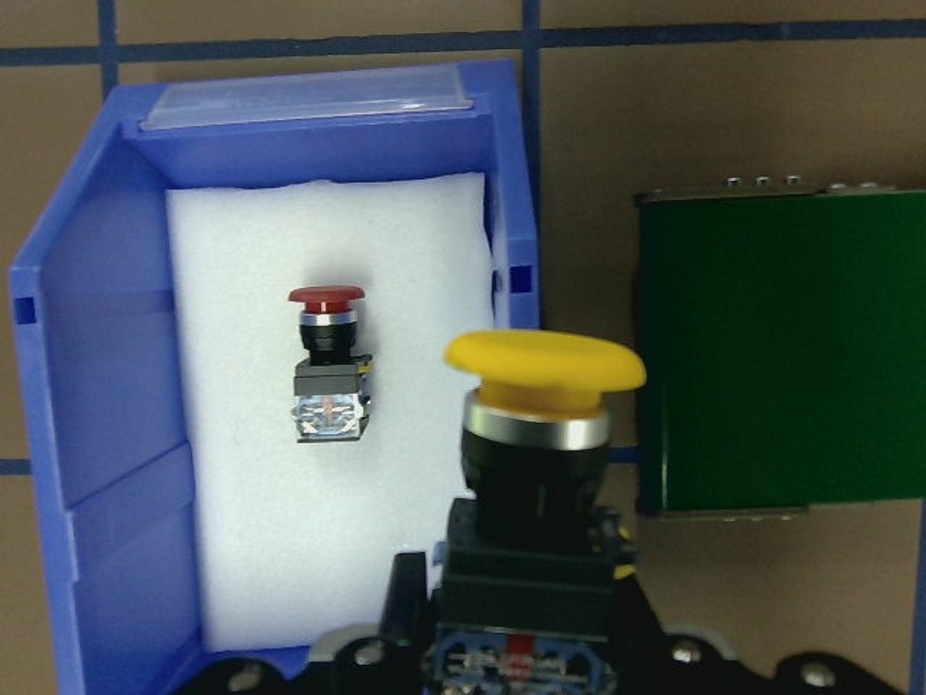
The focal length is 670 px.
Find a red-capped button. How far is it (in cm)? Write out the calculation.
Pixel: (329, 297)
Edges: (290, 299), (355, 299)
Size in pixels = 355 - 290 = 65 px
Real size ≈ 3.2 cm
Depth = focal length · real size / size in pixels = 670 · 3.2 / 65 = 33.0 cm
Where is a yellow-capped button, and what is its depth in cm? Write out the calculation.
Pixel: (544, 372)
Edges: (476, 373), (644, 373)
Size in pixels = 644 - 476 = 168 px
Real size ≈ 3.3 cm
Depth = focal length · real size / size in pixels = 670 · 3.3 / 168 = 13.2 cm
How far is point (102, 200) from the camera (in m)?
0.30
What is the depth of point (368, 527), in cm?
37.5
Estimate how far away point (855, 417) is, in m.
0.33
